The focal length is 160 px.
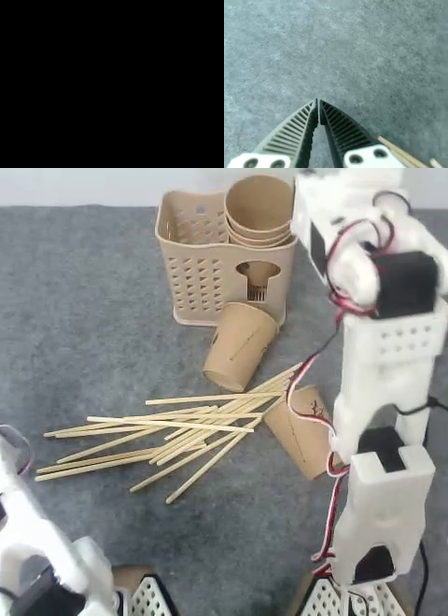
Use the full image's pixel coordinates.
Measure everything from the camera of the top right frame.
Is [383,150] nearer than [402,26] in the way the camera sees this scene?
Yes

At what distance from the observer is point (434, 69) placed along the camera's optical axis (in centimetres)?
16.3

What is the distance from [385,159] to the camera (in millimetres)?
71

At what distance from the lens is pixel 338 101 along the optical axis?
0.496 feet

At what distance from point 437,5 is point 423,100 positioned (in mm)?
105

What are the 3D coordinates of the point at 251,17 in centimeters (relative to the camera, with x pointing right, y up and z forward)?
(-7.9, 6.3, 15.5)

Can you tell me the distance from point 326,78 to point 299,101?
0.033 m

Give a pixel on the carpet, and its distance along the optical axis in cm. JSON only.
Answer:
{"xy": [336, 52], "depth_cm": 15.7}

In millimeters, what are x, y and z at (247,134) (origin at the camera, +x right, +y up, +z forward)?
(-77, -46, 143)

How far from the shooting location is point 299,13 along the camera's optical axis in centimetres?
15.9

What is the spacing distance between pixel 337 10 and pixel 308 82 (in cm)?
8.0

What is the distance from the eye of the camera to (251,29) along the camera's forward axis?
154 mm

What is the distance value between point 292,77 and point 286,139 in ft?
0.242

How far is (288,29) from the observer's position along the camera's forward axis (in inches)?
6.16

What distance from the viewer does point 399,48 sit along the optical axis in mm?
163

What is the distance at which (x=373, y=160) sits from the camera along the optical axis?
70 millimetres
